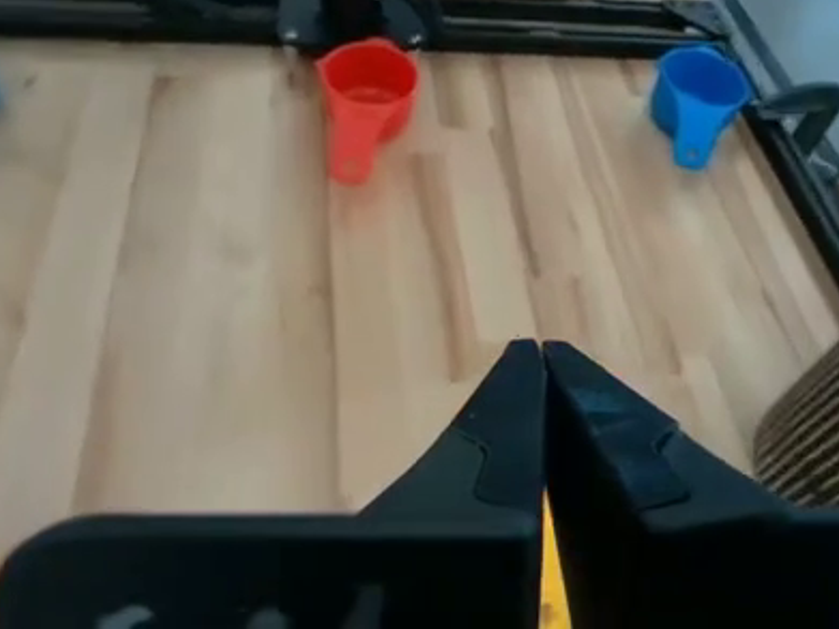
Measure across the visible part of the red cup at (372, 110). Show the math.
Physical size ≈ 6.5 cm
Edges: (329, 115), (413, 106)
Apparent size = √((413 - 329)² + (115 - 106)²) = 84 px
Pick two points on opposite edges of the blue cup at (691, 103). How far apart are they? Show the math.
Physical size ≈ 6.9 cm
Edges: (658, 81), (726, 127)
Apparent size = √((726 - 658)² + (127 - 81)²) = 82 px
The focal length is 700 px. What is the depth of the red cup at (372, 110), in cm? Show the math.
Depth = focal length · physical size / apparent size = 700 · 6.5 / 84 = 54.2 cm
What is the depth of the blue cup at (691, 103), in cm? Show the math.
Depth = focal length · physical size / apparent size = 700 · 6.9 / 82 = 58.9 cm
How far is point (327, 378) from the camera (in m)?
0.43
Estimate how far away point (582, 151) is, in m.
0.60
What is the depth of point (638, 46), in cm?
68.8
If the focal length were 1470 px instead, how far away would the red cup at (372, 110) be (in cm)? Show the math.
Depth = focal length · physical size / apparent size = 1470 · 6.5 / 84 = 113.8 cm
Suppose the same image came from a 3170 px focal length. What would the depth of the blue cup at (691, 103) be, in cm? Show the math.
Depth = focal length · physical size / apparent size = 3170 · 6.9 / 82 = 266.7 cm
